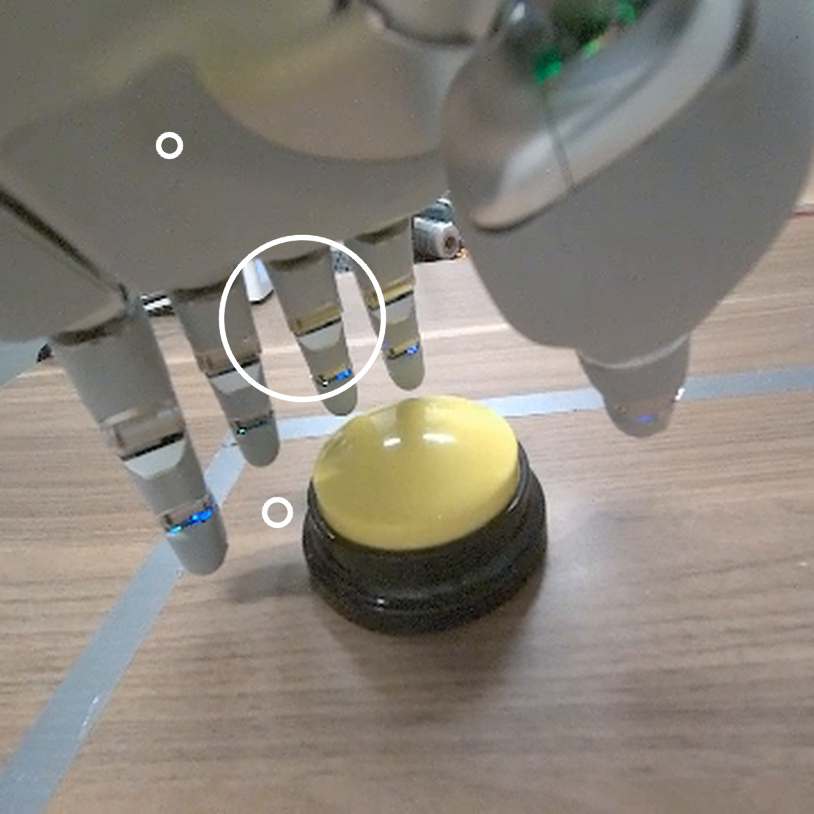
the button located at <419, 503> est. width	3.1 inches
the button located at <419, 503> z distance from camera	5.9 inches
